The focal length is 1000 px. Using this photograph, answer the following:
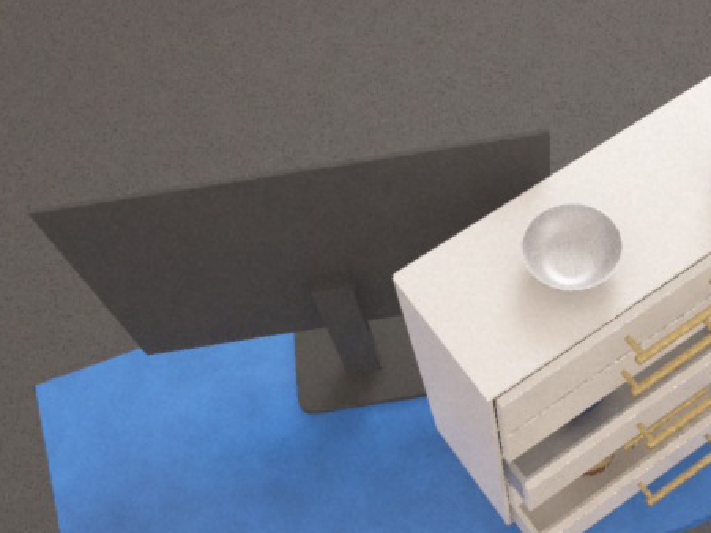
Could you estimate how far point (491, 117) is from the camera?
2780mm

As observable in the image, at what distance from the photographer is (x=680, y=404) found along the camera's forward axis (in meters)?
1.327

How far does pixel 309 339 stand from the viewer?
5.380 feet

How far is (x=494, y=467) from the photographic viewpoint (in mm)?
1248

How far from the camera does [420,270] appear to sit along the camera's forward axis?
44.81 inches

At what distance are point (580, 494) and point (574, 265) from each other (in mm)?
475

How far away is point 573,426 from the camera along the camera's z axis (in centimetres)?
129.1

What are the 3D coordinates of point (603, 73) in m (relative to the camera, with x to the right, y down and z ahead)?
(0.700, -0.549, 2.793)

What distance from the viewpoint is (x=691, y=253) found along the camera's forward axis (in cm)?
108.7

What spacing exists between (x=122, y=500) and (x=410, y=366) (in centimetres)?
48.3

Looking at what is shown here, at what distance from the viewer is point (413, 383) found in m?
1.566

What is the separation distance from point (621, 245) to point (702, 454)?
0.522 metres

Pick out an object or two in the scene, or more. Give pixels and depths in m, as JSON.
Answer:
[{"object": "monitor", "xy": [294, 256], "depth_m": 1.338}, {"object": "bowl", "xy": [573, 246], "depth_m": 1.113}]

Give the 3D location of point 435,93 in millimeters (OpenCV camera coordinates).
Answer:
(230, -490, 2857)

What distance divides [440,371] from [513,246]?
0.183m
